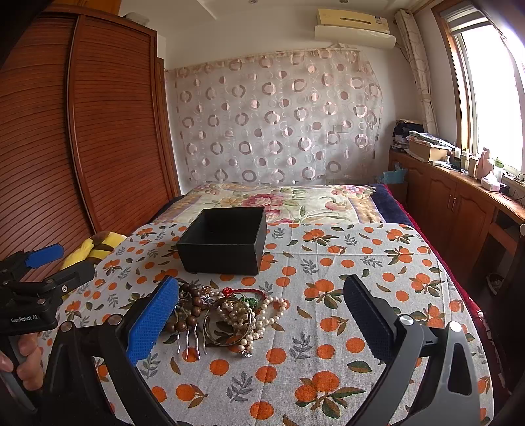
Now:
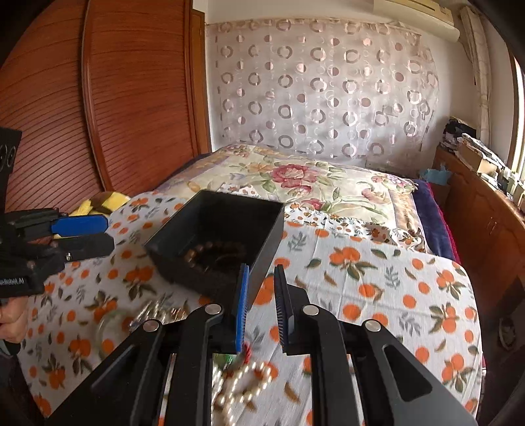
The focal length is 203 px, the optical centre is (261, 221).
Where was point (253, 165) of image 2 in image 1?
[224, 200]
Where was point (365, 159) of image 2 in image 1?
[324, 178]
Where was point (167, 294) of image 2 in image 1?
[195, 280]
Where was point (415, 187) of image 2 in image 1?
[373, 190]
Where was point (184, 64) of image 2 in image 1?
[153, 113]
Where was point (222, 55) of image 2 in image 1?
[182, 101]
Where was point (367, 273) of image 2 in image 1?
[331, 241]
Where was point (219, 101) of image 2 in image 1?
[182, 146]
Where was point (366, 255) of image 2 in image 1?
[328, 231]
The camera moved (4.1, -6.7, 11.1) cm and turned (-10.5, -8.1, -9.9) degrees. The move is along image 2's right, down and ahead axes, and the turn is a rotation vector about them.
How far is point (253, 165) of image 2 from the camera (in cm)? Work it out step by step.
In image 1: (224, 200)
Lens distortion: small
Corrected for the turn = (224, 200) rotated by (10.5, 8.1, 9.9) degrees = (260, 158)
Shift in x = 260 - 253 = 7 px, too small to triangulate
Estimated depth ~ 119.5 cm
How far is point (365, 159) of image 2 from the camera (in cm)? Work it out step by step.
In image 1: (324, 178)
Lens distortion: too large to triangulate
Estimated depth ~ 177.4 cm
